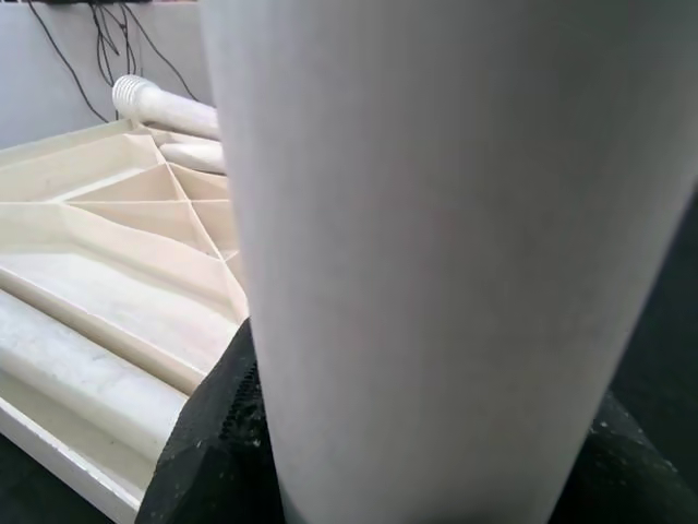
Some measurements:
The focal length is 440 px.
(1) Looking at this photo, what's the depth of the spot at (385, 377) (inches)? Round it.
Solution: 2
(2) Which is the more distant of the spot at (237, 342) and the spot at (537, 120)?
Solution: spot at (237, 342)
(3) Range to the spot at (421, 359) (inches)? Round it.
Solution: 2
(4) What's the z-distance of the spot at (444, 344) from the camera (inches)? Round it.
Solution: 2
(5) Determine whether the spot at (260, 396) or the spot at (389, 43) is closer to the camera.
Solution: spot at (389, 43)
